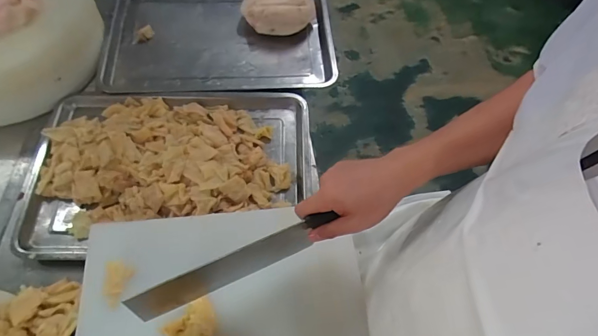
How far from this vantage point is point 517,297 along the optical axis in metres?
0.209

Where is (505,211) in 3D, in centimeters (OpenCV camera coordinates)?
(12.4, 2.7, 23.1)

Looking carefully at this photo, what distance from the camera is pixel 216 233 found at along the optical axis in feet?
1.675

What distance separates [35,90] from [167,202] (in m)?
0.363

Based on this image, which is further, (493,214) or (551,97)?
(551,97)

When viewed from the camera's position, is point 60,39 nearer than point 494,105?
No

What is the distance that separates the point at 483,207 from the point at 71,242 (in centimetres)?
60.7

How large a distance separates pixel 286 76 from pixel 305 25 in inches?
5.53

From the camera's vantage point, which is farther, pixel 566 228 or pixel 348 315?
pixel 348 315

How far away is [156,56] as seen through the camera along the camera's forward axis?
0.799 m

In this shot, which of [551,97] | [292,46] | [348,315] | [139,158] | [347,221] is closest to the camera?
[551,97]

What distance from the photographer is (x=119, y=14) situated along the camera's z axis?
2.804 feet

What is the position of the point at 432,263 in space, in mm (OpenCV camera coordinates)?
(109, 79, 305)

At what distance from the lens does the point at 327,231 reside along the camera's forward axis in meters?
0.417

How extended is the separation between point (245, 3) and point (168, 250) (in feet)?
1.963

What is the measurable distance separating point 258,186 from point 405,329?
13.92 inches

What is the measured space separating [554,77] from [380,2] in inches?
89.50

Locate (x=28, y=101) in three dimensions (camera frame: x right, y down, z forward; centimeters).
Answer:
(-51.6, -12.6, 68.5)

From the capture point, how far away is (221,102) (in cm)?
72.9

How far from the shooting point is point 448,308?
0.891 ft

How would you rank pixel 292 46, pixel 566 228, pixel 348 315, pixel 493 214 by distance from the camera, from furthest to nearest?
pixel 292 46, pixel 348 315, pixel 493 214, pixel 566 228

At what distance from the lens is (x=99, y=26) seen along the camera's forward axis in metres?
0.784

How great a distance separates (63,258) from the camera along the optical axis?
0.553 metres
